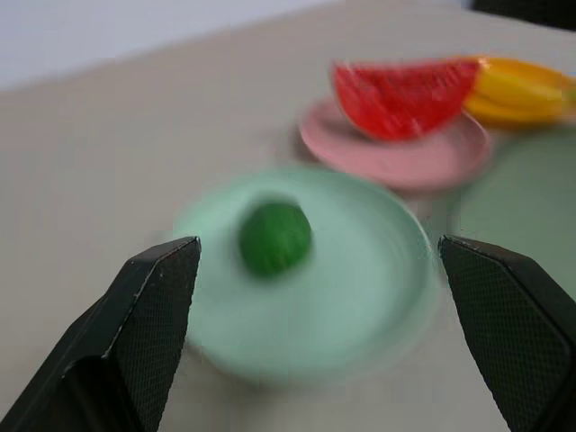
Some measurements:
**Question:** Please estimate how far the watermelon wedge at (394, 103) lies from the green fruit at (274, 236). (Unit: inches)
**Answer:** It comes to 8.6 in.

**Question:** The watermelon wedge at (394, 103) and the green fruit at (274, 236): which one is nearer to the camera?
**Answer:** The green fruit is closer to the camera.

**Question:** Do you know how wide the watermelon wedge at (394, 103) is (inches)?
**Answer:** Looks like 2.9 in.

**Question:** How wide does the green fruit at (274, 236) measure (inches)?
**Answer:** 2.0 in

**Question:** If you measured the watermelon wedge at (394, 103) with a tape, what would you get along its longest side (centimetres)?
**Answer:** About 12.9 cm, I think.

